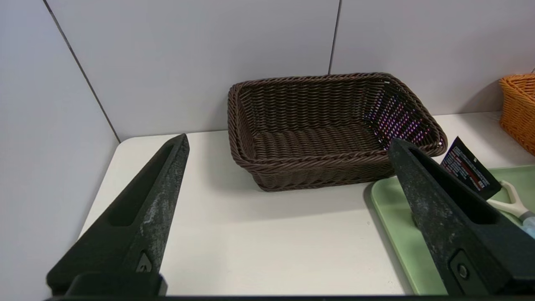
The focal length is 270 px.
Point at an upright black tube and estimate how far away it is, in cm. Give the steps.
Position in the image: (470, 167)
Edges: (449, 150), (491, 197)
Apparent size = √((491 - 449)² + (197 - 150)²) = 63 px
Real size ≈ 7.0 cm
Depth = focal length · real size / apparent size = 270 · 7.0 / 63 = 30.0 cm
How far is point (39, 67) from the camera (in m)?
0.335
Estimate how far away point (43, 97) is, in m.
0.336
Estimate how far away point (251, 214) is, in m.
0.398
